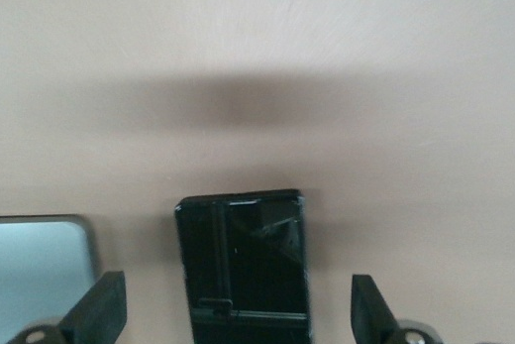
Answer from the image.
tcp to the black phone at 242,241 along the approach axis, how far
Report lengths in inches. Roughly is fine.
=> 2
